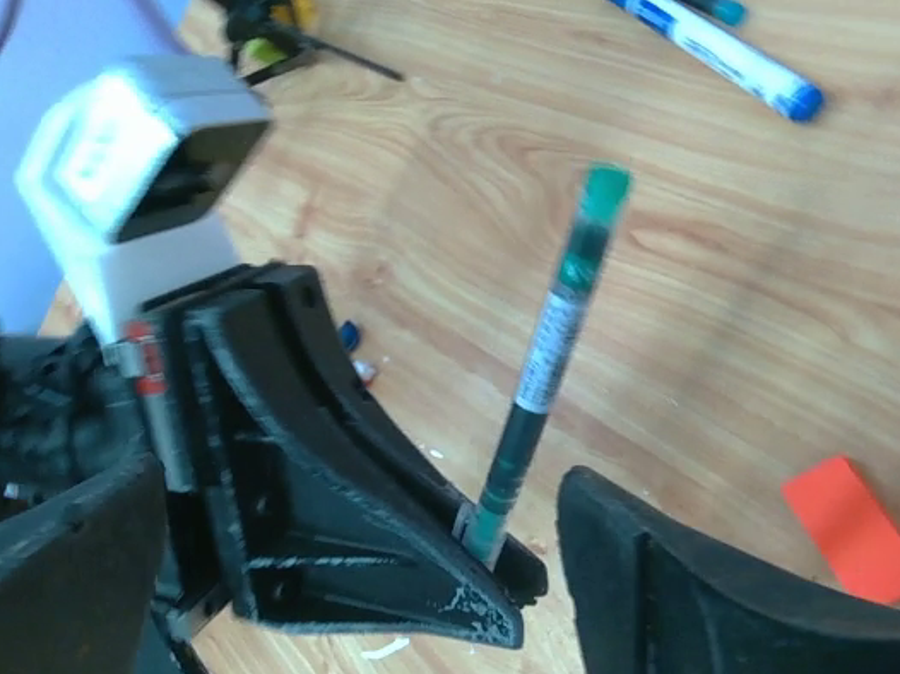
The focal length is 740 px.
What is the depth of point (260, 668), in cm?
44.4
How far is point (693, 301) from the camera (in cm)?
32.0
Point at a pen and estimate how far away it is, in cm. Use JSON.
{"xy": [606, 189], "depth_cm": 15.5}
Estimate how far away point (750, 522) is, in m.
0.287
